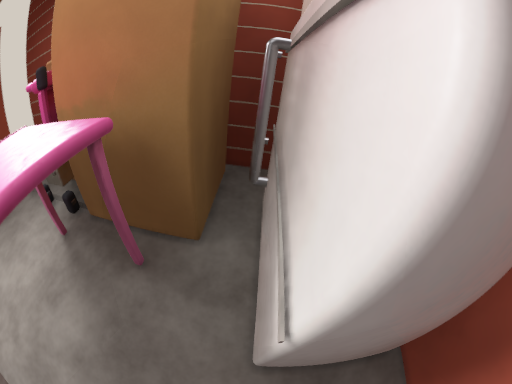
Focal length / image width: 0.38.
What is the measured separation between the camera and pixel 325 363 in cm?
56.2

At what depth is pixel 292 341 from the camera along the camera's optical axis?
25.4cm

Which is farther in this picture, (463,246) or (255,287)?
(255,287)

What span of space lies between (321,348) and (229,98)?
153.3cm

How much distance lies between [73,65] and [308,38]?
1043 mm

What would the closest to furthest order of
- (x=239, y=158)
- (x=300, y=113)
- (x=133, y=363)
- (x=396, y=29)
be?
(x=396, y=29) → (x=300, y=113) → (x=133, y=363) → (x=239, y=158)

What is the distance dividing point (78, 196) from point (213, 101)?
1.45 meters

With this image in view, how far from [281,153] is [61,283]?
139.5 centimetres

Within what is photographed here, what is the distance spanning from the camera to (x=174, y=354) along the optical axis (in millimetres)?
576

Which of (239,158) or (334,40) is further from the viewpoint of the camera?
(239,158)

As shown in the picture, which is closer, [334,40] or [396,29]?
[396,29]

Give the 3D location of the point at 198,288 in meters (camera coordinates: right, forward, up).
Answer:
(-0.287, 0.869, -0.482)

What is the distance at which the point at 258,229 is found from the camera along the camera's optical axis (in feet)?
4.13

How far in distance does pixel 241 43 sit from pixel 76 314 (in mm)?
2087

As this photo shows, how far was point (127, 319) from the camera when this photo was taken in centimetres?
64.3

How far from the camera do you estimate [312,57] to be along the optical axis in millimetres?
345

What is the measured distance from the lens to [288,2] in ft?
3.28

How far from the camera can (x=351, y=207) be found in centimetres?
16.1

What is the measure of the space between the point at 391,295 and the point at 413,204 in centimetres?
9.0

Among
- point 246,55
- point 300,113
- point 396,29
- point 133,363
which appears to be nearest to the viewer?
point 396,29

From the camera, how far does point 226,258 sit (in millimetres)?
1045

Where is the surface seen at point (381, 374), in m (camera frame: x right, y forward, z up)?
(0.606, 0.504, -0.882)

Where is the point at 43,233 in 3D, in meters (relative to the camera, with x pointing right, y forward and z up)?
(-1.615, 0.827, -0.315)
